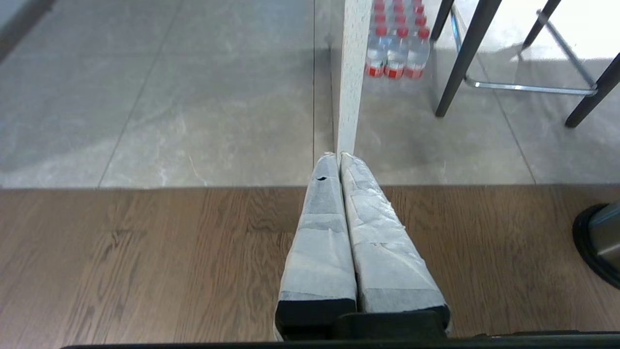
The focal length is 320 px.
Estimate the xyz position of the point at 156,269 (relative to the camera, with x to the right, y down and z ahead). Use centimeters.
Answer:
(-37.2, 21.4, 76.3)

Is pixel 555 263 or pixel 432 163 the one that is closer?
pixel 555 263

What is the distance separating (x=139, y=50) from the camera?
4.111ft

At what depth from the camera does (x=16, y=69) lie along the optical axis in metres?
1.206

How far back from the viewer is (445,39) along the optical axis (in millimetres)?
1244

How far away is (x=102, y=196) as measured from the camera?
2.881 ft

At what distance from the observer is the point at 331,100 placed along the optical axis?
1069 millimetres

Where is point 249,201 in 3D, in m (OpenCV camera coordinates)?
(-0.166, 0.056, 0.860)

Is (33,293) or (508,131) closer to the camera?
(33,293)

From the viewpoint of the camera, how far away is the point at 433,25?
1.304 m

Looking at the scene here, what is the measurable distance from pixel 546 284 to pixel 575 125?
0.543 m

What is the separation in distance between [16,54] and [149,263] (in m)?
1.162

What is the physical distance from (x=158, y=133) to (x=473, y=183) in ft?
3.149

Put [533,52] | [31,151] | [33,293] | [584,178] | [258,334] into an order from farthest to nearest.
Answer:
[533,52] > [31,151] > [584,178] > [33,293] > [258,334]

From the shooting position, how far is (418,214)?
829mm

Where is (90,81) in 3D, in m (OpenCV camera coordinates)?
(-0.807, -0.368, 1.153)

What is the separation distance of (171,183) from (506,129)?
3.351 feet

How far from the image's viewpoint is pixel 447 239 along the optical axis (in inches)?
31.05

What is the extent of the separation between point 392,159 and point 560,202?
17.78 inches

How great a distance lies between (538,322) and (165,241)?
2.903ft

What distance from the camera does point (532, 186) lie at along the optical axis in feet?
2.837

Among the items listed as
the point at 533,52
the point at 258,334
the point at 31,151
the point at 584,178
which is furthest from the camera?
the point at 533,52
